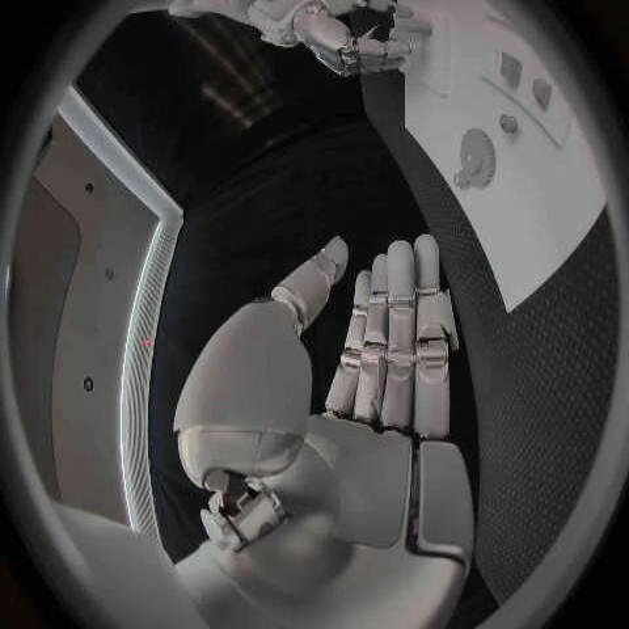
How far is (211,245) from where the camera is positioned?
3.385ft

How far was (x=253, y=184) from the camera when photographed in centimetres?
104.3

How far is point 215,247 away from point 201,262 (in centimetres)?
14.6

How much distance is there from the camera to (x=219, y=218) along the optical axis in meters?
1.089

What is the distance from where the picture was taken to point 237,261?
0.882 meters

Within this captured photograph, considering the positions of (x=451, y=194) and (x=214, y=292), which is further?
(x=214, y=292)

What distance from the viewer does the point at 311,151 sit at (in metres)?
0.925

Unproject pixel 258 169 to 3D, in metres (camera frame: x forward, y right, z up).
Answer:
(1.074, -0.422, 0.840)

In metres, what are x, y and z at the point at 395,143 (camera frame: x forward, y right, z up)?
(0.402, 0.230, 0.409)

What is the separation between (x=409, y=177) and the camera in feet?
1.290

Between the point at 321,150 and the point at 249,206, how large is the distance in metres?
0.521

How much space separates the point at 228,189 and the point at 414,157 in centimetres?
134.9

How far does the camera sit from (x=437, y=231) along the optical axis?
328 millimetres

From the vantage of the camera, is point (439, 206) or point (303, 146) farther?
point (303, 146)

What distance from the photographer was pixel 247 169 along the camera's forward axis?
1.141m

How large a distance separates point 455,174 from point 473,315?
7.46 inches

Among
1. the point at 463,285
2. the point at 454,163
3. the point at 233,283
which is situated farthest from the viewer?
the point at 233,283
